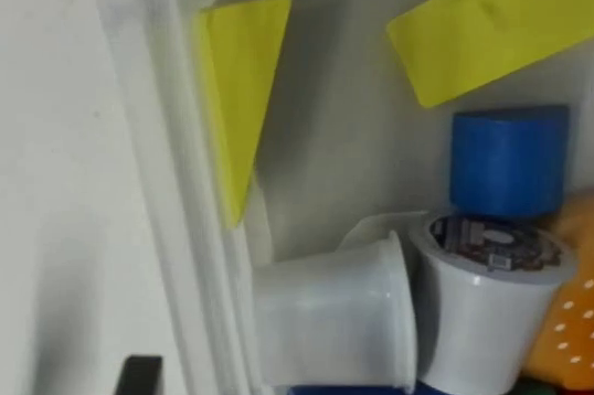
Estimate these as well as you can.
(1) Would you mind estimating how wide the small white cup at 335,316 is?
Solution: Approx. 1.9 inches.
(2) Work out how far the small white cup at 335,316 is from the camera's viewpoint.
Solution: Approx. 9.6 inches.
